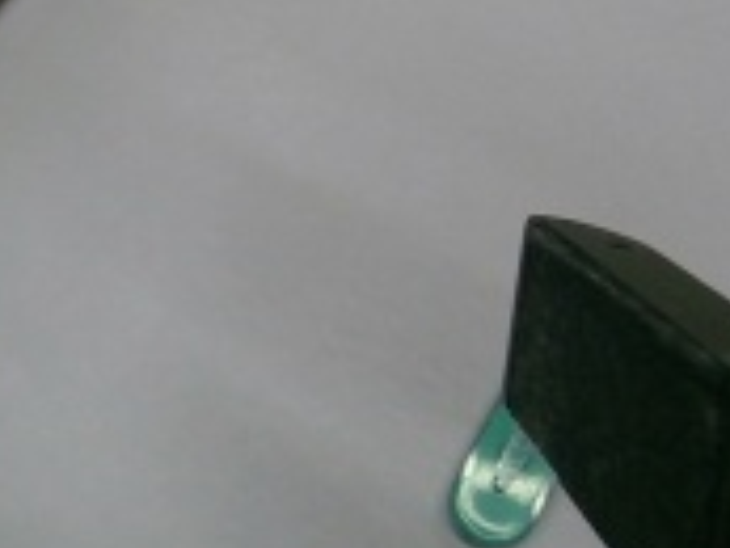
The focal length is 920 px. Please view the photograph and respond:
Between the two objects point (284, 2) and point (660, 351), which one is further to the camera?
point (284, 2)

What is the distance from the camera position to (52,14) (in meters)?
0.220

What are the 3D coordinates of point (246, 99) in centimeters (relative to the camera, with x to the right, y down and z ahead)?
(-2.7, -4.0, 20.9)

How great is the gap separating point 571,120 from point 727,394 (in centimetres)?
13.8

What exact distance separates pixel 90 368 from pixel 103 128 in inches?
2.30

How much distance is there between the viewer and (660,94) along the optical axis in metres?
0.208

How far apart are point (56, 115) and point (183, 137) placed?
0.032 m

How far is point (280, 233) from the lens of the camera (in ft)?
0.643

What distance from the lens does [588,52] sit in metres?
0.212

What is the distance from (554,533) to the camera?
0.569 feet

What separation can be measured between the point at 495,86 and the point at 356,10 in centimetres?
3.7

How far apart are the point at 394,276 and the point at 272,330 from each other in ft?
0.089

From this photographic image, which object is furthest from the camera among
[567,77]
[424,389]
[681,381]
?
[567,77]

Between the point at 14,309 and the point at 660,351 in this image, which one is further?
the point at 14,309

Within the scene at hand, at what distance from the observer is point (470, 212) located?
198 mm

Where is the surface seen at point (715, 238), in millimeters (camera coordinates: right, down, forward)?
(65, -7, 195)

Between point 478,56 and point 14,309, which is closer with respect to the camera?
point 14,309

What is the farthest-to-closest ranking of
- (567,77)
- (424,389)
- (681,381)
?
(567,77) → (424,389) → (681,381)

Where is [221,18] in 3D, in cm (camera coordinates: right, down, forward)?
(-3.5, -6.2, 21.8)

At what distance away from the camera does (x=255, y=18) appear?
0.218m

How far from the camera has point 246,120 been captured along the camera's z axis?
0.207m

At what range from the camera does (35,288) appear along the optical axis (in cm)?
19.1

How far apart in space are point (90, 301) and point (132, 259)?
0.013 metres
